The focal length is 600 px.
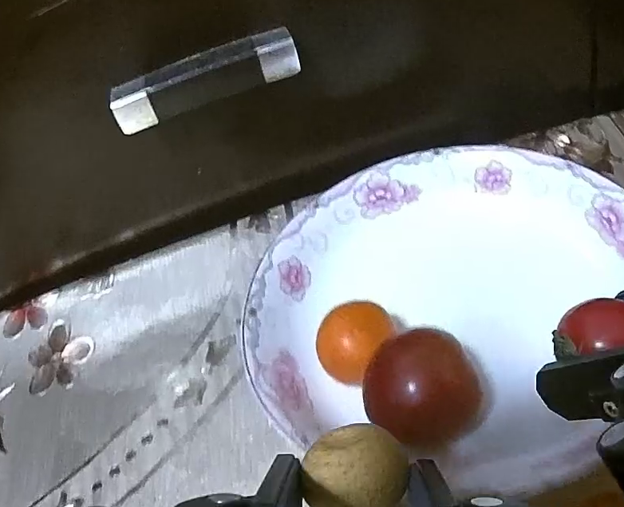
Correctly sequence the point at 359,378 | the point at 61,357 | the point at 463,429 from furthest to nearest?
the point at 61,357
the point at 359,378
the point at 463,429

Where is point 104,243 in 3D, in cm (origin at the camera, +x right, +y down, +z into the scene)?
(-11.6, -0.7, 31.9)

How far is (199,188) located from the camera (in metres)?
0.315

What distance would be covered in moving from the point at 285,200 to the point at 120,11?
0.140 meters

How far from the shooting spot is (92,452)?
0.242 meters

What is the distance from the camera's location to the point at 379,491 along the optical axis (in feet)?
0.435

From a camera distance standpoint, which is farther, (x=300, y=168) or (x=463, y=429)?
(x=300, y=168)

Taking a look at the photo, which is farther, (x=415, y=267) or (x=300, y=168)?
(x=300, y=168)

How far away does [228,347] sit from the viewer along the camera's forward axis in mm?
268

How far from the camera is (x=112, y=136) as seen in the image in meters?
0.282

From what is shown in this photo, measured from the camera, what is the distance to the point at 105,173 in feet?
0.961

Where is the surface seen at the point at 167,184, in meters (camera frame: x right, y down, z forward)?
(-0.076, -0.038, 0.307)

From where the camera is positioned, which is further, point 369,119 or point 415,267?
point 369,119

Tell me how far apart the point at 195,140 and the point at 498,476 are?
213 mm

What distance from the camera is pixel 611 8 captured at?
11.60 inches

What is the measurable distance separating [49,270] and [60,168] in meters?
0.066

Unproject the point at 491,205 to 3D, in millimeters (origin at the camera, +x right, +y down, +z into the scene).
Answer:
(85, -24, 275)

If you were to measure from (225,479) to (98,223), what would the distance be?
16.1cm

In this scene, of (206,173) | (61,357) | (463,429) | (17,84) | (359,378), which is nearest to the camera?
(463,429)

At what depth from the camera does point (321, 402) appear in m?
0.219

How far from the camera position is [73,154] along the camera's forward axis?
0.921 feet

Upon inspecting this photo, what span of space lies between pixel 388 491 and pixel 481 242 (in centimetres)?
16.0

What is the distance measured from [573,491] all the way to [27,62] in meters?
0.290
